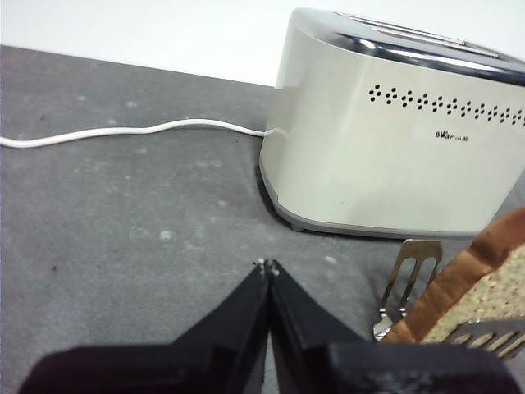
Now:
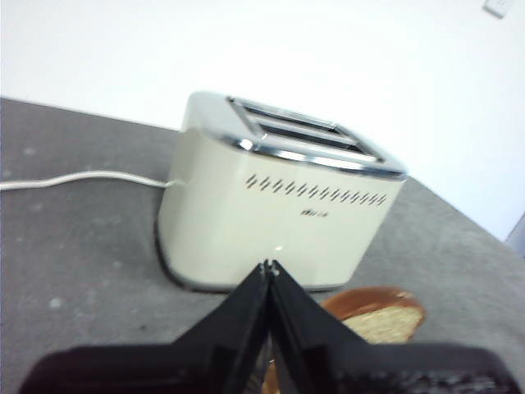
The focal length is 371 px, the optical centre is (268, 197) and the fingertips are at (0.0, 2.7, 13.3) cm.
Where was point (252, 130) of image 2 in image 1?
[371, 32]
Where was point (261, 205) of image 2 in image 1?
[385, 125]
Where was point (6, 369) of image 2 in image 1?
[121, 292]
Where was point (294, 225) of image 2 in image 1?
[425, 152]
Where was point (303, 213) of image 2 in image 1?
[436, 135]
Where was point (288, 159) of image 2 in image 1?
[419, 64]
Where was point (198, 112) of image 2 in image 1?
[306, 19]
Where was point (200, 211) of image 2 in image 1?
[312, 136]
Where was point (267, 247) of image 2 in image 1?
[389, 182]
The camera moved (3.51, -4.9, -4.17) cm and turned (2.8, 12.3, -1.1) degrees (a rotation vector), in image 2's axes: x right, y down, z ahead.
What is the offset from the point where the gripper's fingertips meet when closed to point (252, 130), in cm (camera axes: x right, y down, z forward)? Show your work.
Same point in image 1: (371, 32)
Lens distortion: small
Corrected for the turn = (371, 32) rotated by (-2.8, -12.3, 1.1) degrees = (290, 60)
Shift in y = 60 - 130 = -70 px
Pixels from centre = 60 - 197 = -137 px
Depth = (focal length * move down - pixels from centre * move ahead) / shift = (371 * (-4.9) - (-137) * (-4.17)) / (-70) = (-1817.9 - 571.29) / (-70) = -2389.19 / (-70) = 34.1 cm
Right of the camera = (x - centre x) * depth / focal length = (252 - 268) * 34.1 / 371 = -1.5 cm
Down from the camera = (y - centre y) * depth / focal length = (130 - 197) * 34.1 / 371 = -6.2 cm
Offset = (right, down, depth) - fingertips = (-1.5, -6.2, 34.1) - (0.0, 2.7, 13.3) = (-1.5, -8.9, 20.8) cm
Between the fingers? no
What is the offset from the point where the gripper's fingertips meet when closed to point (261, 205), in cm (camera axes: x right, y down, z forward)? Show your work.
Same point in image 1: (385, 125)
Lens distortion: small
Corrected for the turn = (385, 125) rotated by (-2.8, -12.3, 1.1) degrees = (302, 148)
Shift in y = 148 - 205 = -57 px
Pixels from centre = 148 - 197 = -49 px
Depth = (focal length * move down - pixels from centre * move ahead) / shift = (371 * (-4.9) - (-49) * (-4.17)) / (-57) = (-1817.9 - 204.33) / (-57) = -2022.23 / (-57) = 35.5 cm
Right of the camera = (x - centre x) * depth / focal length = (261 - 268) * 35.5 / 371 = -0.7 cm
Down from the camera = (y - centre y) * depth / focal length = (205 - 197) * 35.5 / 371 = 0.8 cm
Offset = (right, down, depth) - fingertips = (-0.7, 0.8, 35.5) - (0.0, 2.7, 13.3) = (-0.7, -1.9, 22.2) cm
Between the fingers? no
